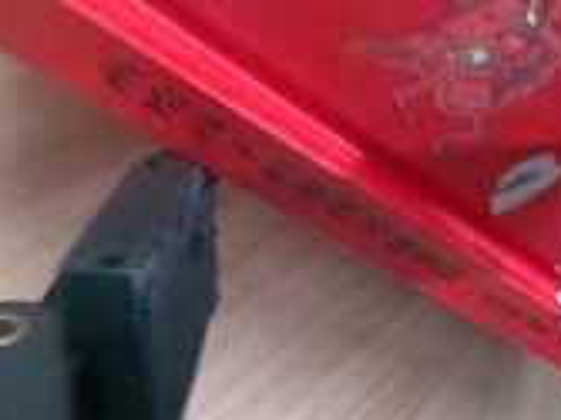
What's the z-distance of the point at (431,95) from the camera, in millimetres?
100 mm
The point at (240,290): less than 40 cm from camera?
Yes
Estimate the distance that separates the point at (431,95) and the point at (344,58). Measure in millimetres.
13 mm
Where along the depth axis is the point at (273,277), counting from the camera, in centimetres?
19.6 cm
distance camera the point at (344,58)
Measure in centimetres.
9.7 cm
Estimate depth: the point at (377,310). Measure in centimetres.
21.6 cm
